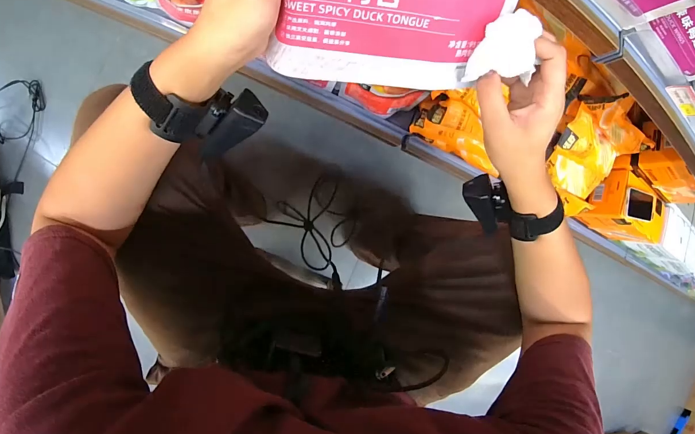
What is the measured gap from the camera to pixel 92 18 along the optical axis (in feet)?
1.961

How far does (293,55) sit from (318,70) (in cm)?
2.1

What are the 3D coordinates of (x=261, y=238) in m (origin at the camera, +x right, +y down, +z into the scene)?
(-0.213, 0.058, 0.868)

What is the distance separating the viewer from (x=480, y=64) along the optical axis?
230mm

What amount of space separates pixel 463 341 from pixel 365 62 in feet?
1.145

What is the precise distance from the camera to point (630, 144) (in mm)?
613

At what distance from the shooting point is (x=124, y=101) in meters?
0.209

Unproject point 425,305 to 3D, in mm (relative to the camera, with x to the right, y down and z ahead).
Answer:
(99, 115, 438)

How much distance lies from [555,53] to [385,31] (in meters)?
0.134

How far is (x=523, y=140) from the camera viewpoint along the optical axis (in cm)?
24.8

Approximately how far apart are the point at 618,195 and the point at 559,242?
631 millimetres

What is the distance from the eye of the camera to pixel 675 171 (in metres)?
0.600

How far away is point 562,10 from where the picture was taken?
23.1 cm

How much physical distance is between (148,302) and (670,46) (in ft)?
2.059

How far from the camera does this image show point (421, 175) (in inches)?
34.94

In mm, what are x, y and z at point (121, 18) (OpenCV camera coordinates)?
(-545, -443, 605)

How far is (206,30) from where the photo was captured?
0.601ft

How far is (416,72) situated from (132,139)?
8.47 inches
